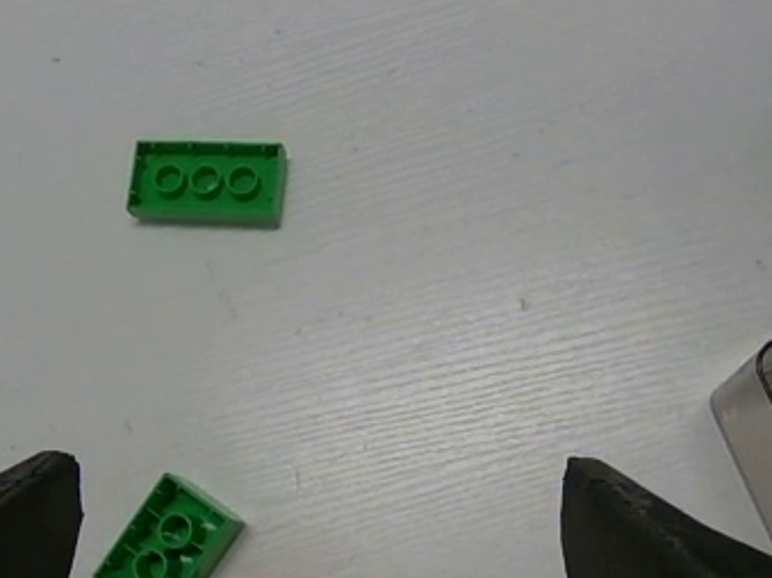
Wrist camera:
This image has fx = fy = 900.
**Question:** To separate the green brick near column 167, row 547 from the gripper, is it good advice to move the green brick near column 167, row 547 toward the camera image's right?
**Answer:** no

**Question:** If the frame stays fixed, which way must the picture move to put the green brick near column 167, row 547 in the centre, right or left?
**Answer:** right

